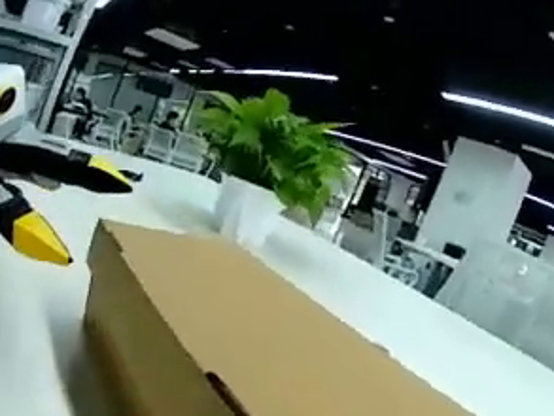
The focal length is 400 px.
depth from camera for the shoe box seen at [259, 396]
150 millimeters
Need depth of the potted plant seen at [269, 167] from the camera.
810 millimeters
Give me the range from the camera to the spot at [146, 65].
5595 millimeters
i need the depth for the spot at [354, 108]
5533 millimeters
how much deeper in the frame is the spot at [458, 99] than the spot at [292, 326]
3778 millimeters
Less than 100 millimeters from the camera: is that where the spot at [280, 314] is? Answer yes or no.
no
